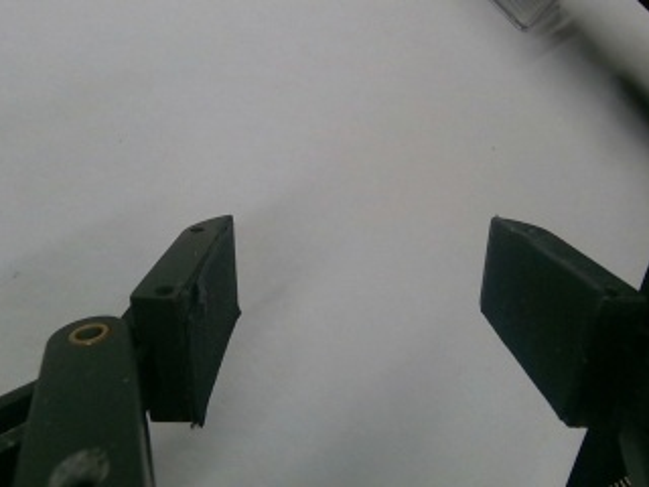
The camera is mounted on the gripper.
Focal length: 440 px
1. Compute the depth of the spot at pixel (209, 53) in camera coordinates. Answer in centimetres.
19.3cm
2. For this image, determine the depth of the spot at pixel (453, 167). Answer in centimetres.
22.9cm
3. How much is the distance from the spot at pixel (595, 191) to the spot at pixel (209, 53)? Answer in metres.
0.239m
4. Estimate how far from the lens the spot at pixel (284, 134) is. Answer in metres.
0.192m
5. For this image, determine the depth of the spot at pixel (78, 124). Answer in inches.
6.1in
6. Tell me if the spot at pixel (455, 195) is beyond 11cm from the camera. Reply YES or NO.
YES
